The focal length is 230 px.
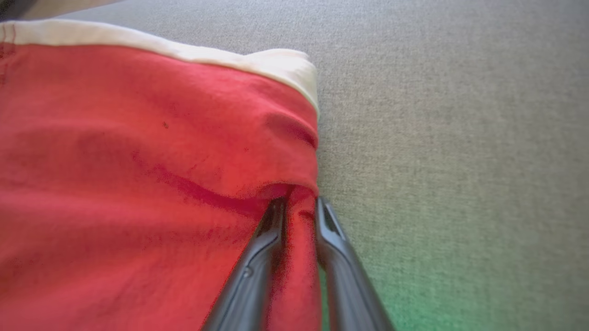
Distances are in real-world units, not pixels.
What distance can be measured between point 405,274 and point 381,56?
0.426 feet

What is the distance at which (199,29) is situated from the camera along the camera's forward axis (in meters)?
0.21

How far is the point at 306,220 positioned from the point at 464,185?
7.5cm

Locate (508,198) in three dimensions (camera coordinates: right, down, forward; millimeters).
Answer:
(94, 6, 96)

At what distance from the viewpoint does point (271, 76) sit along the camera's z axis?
0.325ft

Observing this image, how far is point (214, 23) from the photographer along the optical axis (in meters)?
0.21

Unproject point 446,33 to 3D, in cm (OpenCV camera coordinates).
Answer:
(9.7, -9.7, 14.1)

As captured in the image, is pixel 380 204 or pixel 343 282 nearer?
pixel 343 282

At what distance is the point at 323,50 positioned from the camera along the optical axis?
15.8 centimetres

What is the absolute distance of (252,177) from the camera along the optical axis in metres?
0.09

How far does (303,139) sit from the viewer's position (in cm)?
10.1

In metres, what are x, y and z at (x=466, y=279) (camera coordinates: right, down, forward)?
(0.069, 0.039, 0.090)

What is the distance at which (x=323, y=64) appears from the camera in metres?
0.15

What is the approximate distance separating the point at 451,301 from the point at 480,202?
45 mm

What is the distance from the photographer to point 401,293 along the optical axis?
3.67 inches

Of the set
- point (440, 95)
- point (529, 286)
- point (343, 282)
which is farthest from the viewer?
point (440, 95)

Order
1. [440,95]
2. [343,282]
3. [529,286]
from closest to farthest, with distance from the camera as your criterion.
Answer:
[343,282]
[529,286]
[440,95]

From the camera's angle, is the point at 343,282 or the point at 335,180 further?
the point at 335,180

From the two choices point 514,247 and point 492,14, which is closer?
point 514,247

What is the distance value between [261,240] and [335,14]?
186mm

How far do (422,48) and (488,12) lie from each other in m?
0.06

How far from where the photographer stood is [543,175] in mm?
96

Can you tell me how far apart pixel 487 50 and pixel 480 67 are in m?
0.02
